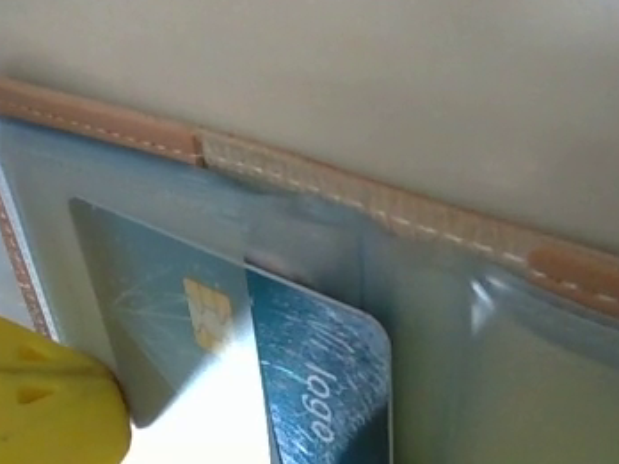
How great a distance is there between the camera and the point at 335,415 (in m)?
0.083

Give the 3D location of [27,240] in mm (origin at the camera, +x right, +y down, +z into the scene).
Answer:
(-48, 2, 120)

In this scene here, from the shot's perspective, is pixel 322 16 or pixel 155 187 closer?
pixel 322 16

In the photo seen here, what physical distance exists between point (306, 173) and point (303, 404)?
3.0 cm

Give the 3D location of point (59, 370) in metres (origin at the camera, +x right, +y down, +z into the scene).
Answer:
(-0.041, 0.023, 0.116)

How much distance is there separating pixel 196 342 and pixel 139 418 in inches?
1.34

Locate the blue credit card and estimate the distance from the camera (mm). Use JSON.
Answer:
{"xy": [317, 399], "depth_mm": 84}

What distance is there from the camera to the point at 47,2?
99 mm

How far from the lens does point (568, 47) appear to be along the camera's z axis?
0.053 m

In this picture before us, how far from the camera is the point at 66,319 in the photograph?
0.124 meters

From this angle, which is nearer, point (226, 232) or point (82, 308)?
point (226, 232)

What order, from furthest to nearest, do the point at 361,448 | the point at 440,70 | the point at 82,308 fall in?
the point at 82,308 → the point at 361,448 → the point at 440,70

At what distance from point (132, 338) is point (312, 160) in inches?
2.03

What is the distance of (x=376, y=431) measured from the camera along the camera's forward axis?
79 millimetres

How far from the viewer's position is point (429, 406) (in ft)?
0.248

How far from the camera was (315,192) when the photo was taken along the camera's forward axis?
0.075m

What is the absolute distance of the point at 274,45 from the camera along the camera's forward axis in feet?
0.242

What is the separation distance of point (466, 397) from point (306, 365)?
20 mm
